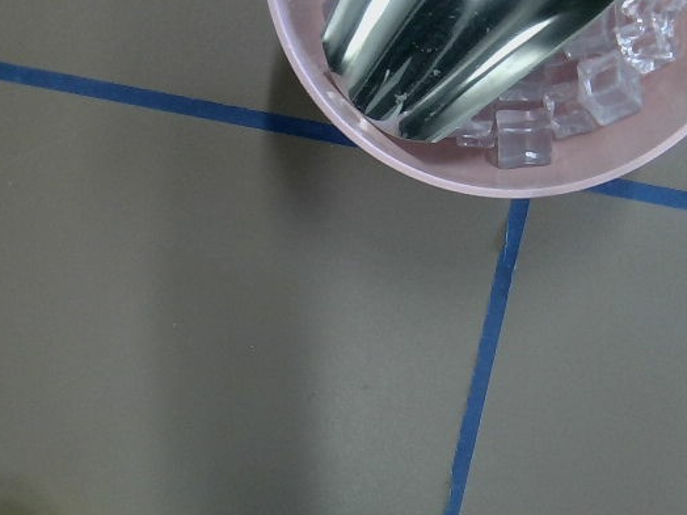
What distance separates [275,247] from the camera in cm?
34.7

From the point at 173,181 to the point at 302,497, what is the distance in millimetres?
201

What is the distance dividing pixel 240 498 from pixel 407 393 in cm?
11.9

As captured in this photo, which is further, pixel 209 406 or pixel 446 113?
pixel 209 406

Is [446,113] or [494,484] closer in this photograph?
[446,113]

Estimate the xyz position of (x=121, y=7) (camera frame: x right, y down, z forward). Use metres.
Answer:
(-0.124, -0.139, 0.333)

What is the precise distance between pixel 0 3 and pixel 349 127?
23.5 cm

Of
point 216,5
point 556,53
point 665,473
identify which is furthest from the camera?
point 665,473

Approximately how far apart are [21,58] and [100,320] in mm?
156

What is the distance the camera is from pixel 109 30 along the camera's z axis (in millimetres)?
335

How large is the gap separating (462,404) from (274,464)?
117 millimetres

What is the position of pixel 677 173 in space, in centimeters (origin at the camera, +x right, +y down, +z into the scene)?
(18.4, -4.6, 33.3)

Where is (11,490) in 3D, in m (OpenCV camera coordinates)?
(-0.203, 0.143, 0.373)

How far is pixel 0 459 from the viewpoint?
1.218ft

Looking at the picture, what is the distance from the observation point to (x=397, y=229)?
1.125 feet

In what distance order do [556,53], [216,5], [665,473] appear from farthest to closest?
[665,473]
[216,5]
[556,53]

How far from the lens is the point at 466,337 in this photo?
1.146 feet

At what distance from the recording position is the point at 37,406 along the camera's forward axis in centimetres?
36.6

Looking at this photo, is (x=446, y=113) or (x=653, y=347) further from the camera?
(x=653, y=347)

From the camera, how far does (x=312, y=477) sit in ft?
1.195

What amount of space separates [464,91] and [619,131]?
0.072 metres

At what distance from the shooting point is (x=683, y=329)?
34.3cm

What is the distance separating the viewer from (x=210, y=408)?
36.2cm
